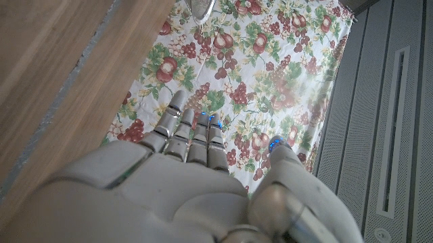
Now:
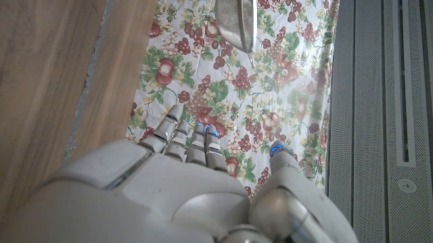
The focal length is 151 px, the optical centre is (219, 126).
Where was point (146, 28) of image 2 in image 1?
[157, 24]
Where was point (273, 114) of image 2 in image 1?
[264, 135]
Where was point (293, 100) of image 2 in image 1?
[285, 126]
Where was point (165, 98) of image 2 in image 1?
[161, 94]
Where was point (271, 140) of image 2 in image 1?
[257, 159]
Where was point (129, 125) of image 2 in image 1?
[119, 112]
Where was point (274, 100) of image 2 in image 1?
[267, 122]
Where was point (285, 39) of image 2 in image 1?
[288, 67]
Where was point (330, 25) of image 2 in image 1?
[333, 64]
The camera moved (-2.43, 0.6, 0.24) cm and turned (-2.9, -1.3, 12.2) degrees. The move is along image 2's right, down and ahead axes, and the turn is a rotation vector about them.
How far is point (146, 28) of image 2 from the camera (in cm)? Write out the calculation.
Match in image 1: (157, 24)
Lens distortion: small, but non-square pixels can throw off triangulation
Depth ≈ 48.4 cm
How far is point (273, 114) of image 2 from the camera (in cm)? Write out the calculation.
Match in image 1: (264, 135)
Lens distortion: small
Corrected for the turn = (264, 135) rotated by (2.9, 1.3, -12.2) degrees = (268, 117)
Shift in x = 268 − 273 = -5 px, too small to triangulate
Depth ≈ 63.9 cm
